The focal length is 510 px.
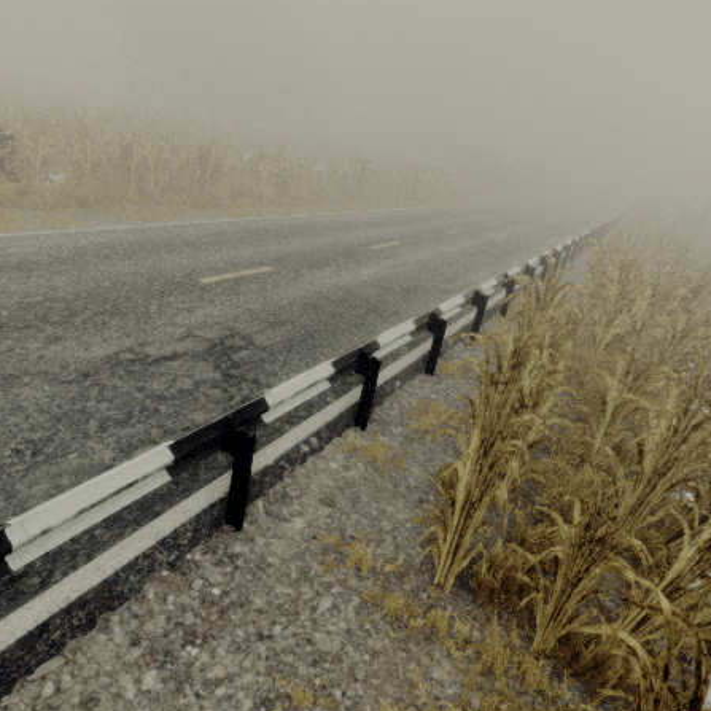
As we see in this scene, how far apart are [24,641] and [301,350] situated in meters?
4.36

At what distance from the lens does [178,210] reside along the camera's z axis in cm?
1387

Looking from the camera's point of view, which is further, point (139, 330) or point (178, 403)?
point (139, 330)

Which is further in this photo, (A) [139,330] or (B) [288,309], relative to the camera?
(B) [288,309]

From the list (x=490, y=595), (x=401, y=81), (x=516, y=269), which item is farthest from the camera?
(x=401, y=81)

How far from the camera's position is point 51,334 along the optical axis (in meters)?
5.98

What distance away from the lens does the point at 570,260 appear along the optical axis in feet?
61.6

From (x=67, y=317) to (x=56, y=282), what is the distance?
1284mm

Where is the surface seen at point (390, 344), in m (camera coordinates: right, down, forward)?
(0.46, -0.17, 6.49)

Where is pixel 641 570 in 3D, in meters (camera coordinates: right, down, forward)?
(2.61, 1.92, 4.69)

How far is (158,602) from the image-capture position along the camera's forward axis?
358 centimetres

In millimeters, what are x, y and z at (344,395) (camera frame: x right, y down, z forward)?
(-120, 449, 6223)

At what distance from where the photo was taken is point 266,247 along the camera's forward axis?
37.1 feet

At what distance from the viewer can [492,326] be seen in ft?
33.1

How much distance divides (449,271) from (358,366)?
7.90 metres

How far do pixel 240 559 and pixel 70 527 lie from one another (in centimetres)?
130

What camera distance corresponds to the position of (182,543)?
396 cm

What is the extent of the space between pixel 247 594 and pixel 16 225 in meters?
9.77

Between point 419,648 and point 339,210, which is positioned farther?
point 339,210

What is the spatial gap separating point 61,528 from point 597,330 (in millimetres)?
7679

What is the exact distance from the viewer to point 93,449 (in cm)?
450

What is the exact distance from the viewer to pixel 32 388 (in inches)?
198

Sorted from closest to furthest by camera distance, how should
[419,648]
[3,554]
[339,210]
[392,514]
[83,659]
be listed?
[3,554]
[83,659]
[419,648]
[392,514]
[339,210]
